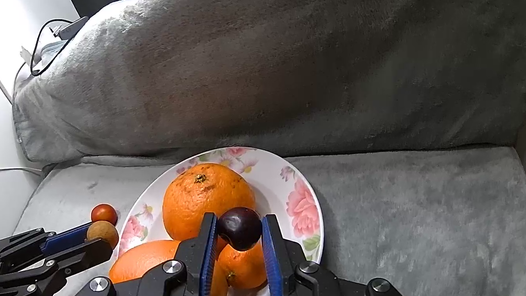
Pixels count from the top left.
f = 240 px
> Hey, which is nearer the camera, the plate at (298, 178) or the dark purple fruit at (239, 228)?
It's the dark purple fruit.
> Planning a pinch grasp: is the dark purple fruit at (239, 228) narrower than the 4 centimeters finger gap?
yes
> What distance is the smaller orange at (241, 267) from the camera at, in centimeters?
14.5 centimeters, roughly.
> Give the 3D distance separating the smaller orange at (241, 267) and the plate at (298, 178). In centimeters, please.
8.0 centimeters
